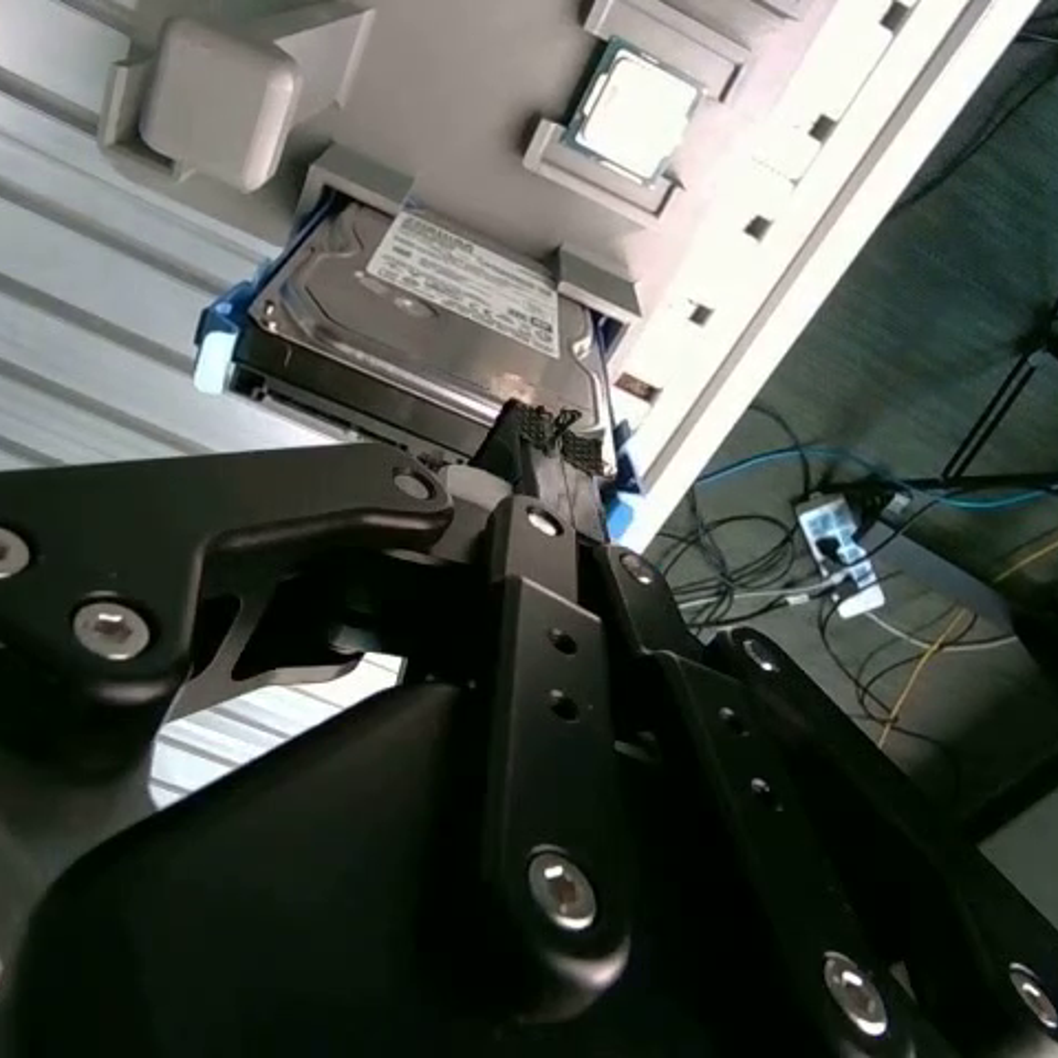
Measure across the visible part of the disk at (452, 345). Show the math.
True size ≈ 9.8 cm
Endpoints: (276, 275), (609, 408)
Apparent size = √((609 - 276)² + (408 - 275)²) = 359 px
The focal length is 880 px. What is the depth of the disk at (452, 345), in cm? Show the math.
Depth = focal length · true size / apparent size = 880 · 9.8 / 359 = 24.0 cm
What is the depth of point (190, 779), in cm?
52.7
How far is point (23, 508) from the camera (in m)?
0.078
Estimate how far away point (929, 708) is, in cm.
153.6
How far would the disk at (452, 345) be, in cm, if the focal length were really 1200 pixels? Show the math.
Depth = focal length · true size / apparent size = 1200 · 9.8 / 359 = 32.8 cm
